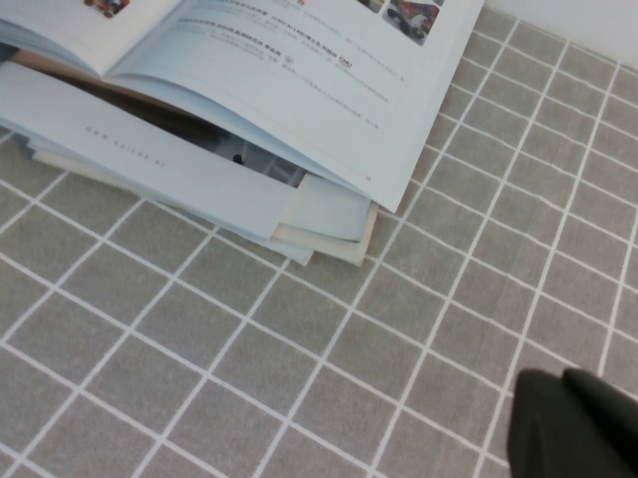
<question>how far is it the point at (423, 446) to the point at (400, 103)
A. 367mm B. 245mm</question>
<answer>B.</answer>
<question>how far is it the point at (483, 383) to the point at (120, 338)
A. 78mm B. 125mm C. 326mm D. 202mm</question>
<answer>D.</answer>
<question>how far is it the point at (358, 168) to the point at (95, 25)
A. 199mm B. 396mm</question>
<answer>A.</answer>
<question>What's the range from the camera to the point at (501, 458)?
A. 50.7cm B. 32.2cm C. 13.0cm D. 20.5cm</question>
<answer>B.</answer>
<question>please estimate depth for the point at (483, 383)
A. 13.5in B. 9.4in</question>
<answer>A.</answer>
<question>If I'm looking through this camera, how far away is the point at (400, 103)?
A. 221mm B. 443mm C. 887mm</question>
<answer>B.</answer>
